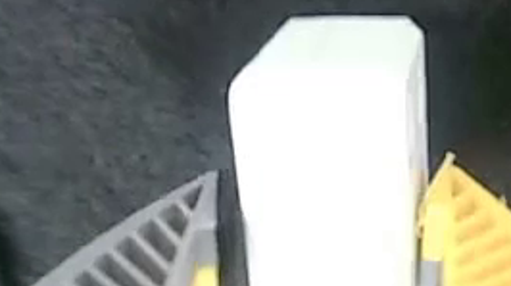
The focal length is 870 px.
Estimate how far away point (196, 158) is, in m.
0.135
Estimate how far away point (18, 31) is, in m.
0.132
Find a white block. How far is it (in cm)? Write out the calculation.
Position in the image: (331, 100)
Endpoints: (244, 221), (413, 221)
Size in pixels = 413 - 244 = 169 px
Physical size ≈ 2.1 cm
Distance from the camera = focal length * physical size / size in pixels = 870 * 2.1 / 169 = 10.8 cm
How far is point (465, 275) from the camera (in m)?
0.102
